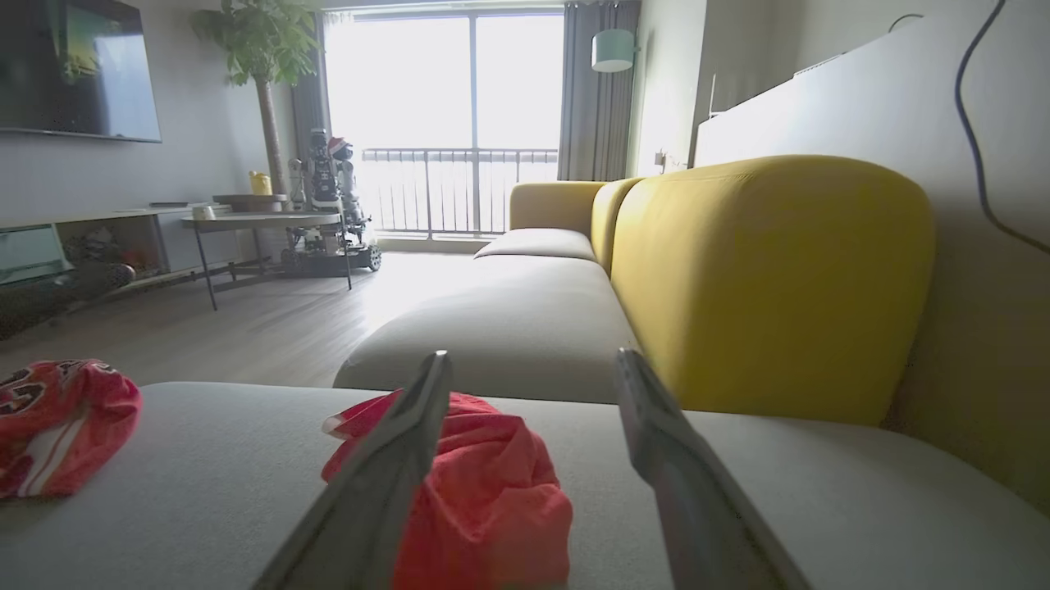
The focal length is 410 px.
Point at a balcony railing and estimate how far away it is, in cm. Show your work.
Location: (435, 191)
Endpoints: (456, 149), (456, 233)
Span in pixels = 233 − 149 = 84 px
Physical span ≈ 74.0 cm
Distance = focal length × physical span ÷ span in pixels = 410 × 74.0 ÷ 84 = 361.2 cm
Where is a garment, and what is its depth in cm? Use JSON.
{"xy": [490, 519], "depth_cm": 21.1}
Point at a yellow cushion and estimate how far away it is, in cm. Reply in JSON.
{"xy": [774, 247], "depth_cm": 49.9}
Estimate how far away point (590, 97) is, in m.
3.218
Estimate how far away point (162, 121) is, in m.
2.363
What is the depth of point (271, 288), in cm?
249.9
